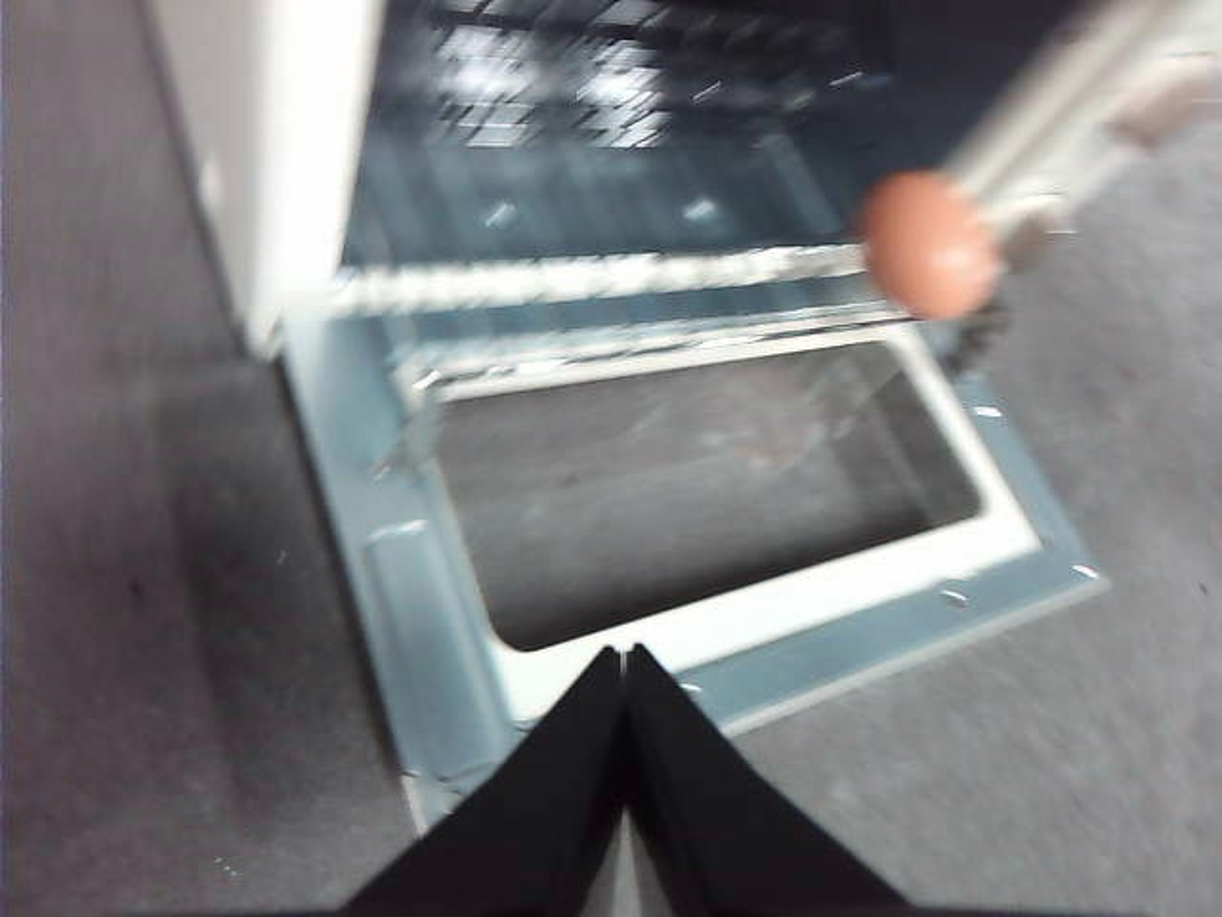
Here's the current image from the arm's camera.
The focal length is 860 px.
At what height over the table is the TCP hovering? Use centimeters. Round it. 17
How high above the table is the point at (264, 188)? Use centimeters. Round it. 10
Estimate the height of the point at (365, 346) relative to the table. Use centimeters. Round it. 4
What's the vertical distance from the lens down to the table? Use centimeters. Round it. 28
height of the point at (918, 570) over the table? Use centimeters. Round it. 4
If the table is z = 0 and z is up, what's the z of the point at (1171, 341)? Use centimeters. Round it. 0
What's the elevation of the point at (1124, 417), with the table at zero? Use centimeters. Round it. 0
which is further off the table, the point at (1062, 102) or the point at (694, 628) point at (1062, 102)
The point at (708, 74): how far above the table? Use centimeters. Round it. 5
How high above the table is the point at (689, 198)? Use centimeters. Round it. 2
